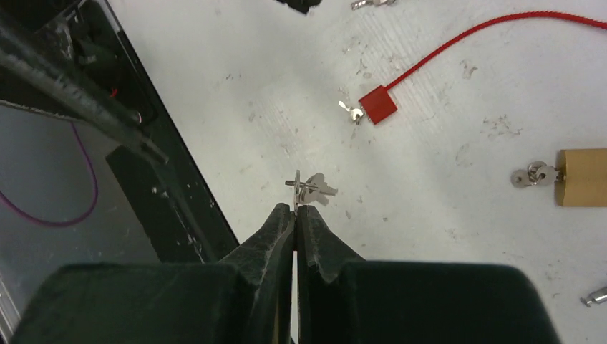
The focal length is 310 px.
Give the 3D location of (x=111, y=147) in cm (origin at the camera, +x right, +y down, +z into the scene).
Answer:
(-29.7, -3.8, 48.1)

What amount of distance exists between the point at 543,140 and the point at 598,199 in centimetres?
7.3

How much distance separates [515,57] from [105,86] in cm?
51.3

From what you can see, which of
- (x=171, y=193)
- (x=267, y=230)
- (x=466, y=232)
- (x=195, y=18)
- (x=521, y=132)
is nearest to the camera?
(x=267, y=230)

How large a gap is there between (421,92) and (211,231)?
0.329 meters

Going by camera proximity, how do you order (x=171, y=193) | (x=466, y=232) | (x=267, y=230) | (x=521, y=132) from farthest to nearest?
(x=171, y=193) > (x=466, y=232) > (x=521, y=132) > (x=267, y=230)

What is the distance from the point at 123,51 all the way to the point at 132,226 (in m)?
0.264

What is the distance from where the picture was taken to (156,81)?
1.454 ft

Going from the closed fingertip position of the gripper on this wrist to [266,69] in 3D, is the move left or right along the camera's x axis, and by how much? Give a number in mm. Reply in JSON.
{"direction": "left", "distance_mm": 41}

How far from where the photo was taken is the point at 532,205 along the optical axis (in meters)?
0.326

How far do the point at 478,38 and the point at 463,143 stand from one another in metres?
0.110

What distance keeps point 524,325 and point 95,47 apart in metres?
0.520

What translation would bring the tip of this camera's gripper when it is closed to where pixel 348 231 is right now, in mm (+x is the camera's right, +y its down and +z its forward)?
(62, 56, 239)

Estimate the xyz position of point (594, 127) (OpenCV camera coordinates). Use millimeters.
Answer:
(288, -44, 302)

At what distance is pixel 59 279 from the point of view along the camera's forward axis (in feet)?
0.108

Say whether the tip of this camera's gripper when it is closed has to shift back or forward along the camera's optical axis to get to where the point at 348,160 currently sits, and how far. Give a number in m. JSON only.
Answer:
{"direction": "forward", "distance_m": 0.227}

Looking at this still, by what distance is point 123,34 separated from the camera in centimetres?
45.1

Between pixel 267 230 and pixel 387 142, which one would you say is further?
pixel 387 142

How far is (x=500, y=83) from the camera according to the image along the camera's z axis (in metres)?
0.320

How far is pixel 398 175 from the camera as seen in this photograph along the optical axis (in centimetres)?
36.2

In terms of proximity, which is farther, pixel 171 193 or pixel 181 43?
pixel 171 193

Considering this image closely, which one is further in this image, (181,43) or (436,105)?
(181,43)

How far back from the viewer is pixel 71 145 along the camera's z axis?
50.6 cm

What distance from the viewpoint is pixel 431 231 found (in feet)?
1.178

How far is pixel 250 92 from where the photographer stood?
1.321 feet

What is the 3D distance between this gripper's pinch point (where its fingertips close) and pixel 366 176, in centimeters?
23.8

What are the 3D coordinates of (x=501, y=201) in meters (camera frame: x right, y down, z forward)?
(0.217, 0.032, 0.334)
